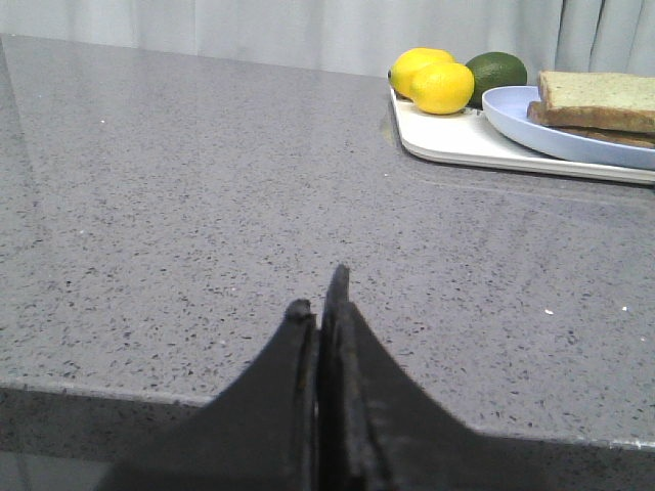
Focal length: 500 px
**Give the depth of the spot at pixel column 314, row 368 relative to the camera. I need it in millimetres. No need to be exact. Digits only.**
105

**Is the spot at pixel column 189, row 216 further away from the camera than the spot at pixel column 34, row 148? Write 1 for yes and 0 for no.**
0

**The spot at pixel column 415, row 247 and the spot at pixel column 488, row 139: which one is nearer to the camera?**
spot at pixel column 415, row 247

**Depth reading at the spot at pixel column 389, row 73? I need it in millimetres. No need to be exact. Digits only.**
615

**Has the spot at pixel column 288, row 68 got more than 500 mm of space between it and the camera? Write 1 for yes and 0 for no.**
1

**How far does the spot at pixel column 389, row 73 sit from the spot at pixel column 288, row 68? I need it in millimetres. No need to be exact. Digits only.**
196

